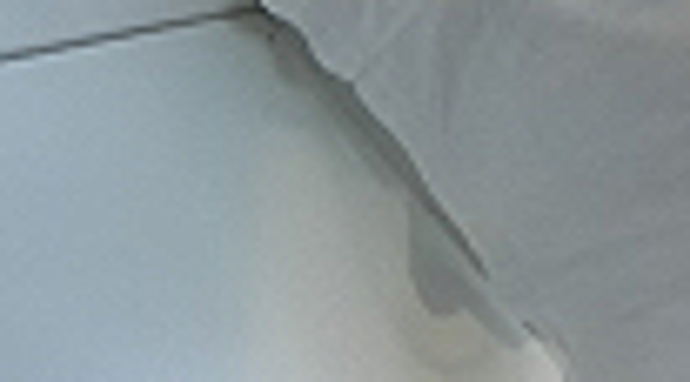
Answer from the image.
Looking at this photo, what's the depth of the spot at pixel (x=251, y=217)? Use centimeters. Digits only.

38.4

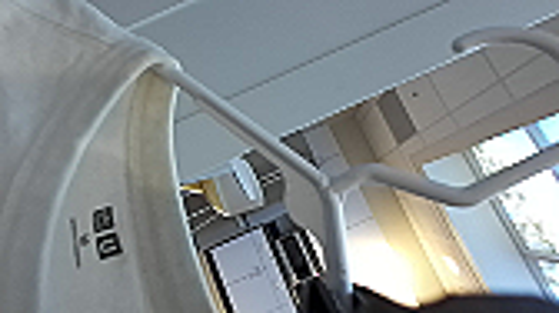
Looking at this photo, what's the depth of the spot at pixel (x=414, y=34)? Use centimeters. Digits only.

52.3

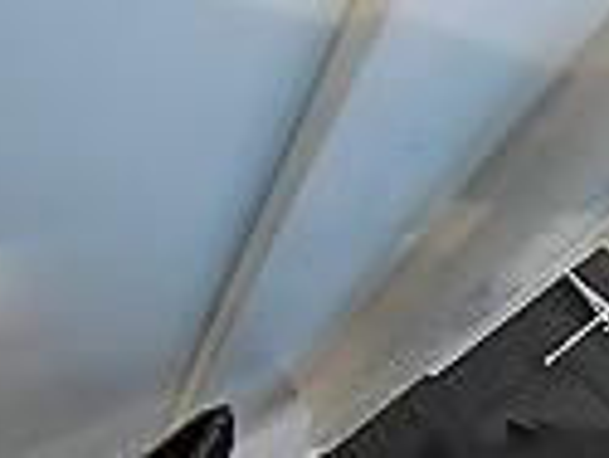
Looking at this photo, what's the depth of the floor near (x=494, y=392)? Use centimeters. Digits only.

137.6

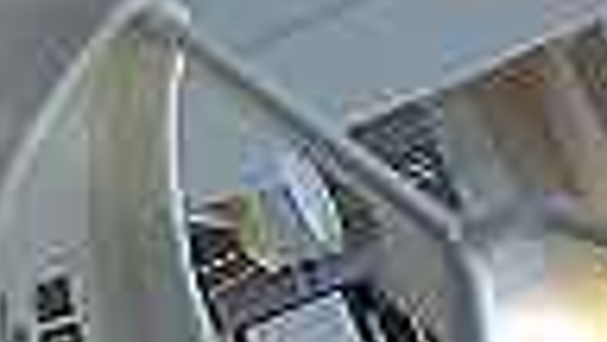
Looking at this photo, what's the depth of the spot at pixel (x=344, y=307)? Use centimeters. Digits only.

336.0

